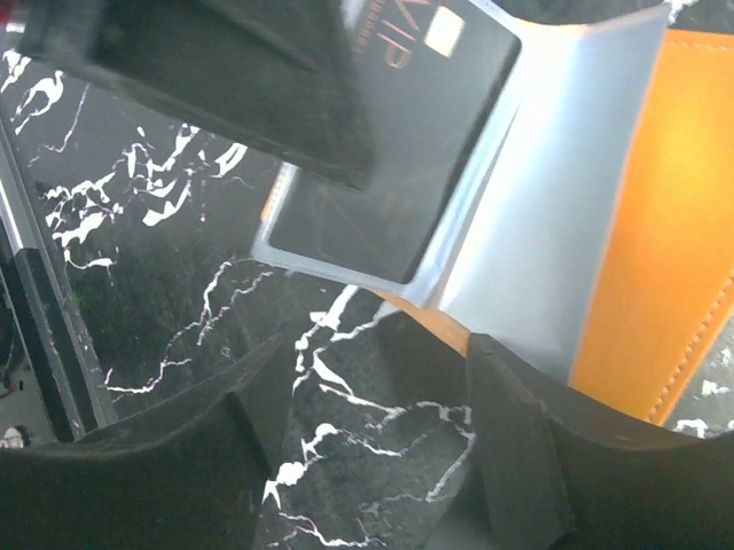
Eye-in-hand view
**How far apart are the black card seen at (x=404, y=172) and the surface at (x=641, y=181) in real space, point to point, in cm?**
approximately 6.8 cm

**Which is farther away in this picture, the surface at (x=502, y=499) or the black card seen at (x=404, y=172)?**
the black card seen at (x=404, y=172)

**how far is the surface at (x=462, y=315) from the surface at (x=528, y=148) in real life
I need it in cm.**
approximately 5.8 cm

